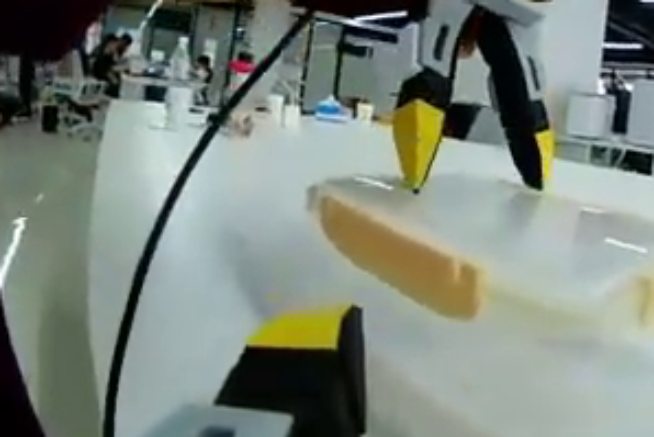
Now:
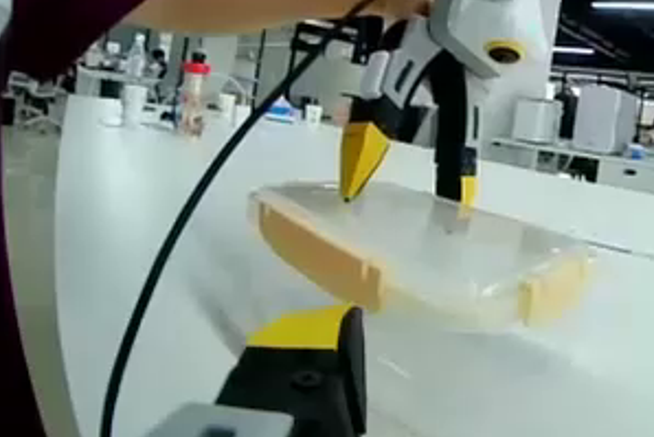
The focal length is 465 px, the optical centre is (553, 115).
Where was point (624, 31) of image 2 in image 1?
out of view
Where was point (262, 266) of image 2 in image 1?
[321, 266]
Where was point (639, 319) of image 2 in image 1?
out of view
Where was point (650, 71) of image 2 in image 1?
out of view
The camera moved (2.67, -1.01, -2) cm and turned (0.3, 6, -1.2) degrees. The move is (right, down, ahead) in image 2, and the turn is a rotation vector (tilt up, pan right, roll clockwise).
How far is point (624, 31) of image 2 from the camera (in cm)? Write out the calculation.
Same point in image 1: out of view, so can't triangulate
Depth by eye ≈ 540.5 cm
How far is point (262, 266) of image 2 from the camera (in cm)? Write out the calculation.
Same point in image 1: (321, 266)
Lens distortion: too large to triangulate
Depth by eye ≈ 32.0 cm
